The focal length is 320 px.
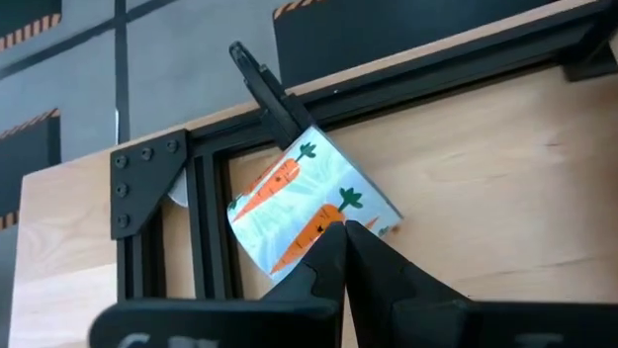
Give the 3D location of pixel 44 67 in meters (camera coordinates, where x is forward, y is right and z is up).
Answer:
(1.886, -1.553, 0.625)

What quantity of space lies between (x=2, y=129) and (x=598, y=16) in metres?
2.583

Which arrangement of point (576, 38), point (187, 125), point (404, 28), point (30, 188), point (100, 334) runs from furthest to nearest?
point (404, 28)
point (30, 188)
point (187, 125)
point (576, 38)
point (100, 334)

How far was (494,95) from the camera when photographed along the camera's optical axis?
7.20 inches

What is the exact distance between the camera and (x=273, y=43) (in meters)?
1.396

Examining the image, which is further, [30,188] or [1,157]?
[1,157]

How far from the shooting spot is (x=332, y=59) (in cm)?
124.7

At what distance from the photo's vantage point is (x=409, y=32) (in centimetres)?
116.9

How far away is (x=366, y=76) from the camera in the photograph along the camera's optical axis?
18.7 cm

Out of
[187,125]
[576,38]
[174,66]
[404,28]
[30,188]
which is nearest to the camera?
[576,38]

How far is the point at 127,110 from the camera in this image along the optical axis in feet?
5.183

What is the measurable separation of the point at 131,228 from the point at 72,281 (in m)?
0.087

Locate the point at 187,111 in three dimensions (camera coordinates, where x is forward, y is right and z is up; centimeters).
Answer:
(145.3, -55.0, 28.4)

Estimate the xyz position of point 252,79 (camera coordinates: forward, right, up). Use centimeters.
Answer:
(19.3, -3.4, 5.7)

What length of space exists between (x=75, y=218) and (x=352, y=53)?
1148 millimetres

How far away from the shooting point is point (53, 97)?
1795 mm

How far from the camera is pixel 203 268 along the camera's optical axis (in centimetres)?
18.9

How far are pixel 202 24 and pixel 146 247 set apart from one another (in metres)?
1.610

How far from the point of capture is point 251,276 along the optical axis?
19.9 centimetres

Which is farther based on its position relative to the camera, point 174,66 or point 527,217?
point 174,66

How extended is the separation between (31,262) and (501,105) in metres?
0.360

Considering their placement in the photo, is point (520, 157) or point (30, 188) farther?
point (30, 188)

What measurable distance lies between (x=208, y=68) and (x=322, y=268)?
1.565 metres
